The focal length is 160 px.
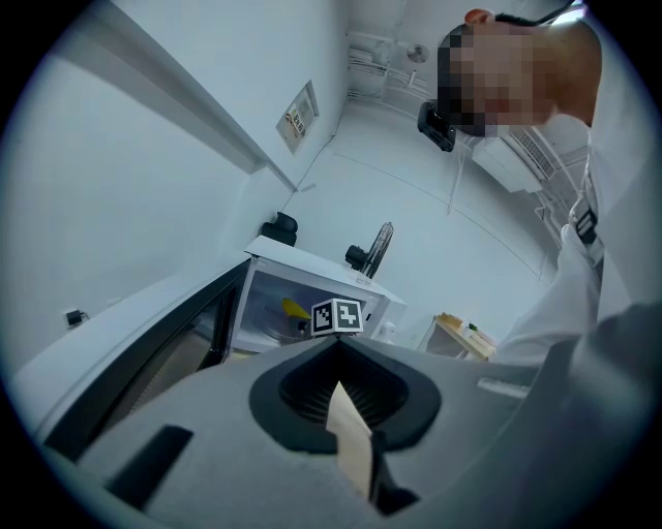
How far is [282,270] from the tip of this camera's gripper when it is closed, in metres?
0.220

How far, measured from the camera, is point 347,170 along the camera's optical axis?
5.597ft

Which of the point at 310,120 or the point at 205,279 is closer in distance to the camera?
the point at 205,279

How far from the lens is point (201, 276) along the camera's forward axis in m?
0.122

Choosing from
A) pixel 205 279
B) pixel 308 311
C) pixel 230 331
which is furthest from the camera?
pixel 308 311

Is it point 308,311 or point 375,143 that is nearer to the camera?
point 308,311

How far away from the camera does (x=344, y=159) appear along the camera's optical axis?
5.543 ft

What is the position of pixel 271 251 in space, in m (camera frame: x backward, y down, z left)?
(-0.347, -0.024, 0.146)

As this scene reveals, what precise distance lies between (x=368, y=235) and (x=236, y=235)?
4.461 feet

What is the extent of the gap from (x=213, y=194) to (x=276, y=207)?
698 mm

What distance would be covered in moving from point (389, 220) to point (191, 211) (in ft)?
5.985

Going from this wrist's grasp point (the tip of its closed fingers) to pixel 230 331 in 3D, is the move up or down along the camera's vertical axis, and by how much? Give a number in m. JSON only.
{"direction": "down", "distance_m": 0.080}

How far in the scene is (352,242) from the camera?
5.885 feet

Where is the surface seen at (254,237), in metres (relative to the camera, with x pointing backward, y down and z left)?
(-1.376, -0.234, 0.751)

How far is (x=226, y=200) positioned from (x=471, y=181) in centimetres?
281.3

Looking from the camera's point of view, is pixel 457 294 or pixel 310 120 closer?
pixel 310 120

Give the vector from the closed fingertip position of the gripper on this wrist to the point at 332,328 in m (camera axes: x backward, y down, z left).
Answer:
(-0.156, 0.066, 0.011)

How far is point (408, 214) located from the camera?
1717mm

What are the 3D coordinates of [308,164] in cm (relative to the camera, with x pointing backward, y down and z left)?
(-159.6, -110.5, 29.0)

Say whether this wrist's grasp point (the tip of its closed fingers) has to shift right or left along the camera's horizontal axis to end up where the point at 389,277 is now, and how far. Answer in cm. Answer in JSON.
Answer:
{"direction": "right", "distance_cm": 65.8}

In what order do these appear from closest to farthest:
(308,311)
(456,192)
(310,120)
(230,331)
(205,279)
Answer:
(205,279) → (230,331) → (308,311) → (310,120) → (456,192)

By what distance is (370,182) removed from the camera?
1.704 m

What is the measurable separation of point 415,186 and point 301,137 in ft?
4.562

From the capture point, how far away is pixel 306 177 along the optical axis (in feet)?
5.515

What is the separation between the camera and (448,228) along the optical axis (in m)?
1.700

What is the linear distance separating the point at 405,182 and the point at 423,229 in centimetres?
61.7

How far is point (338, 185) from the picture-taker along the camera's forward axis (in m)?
1.731
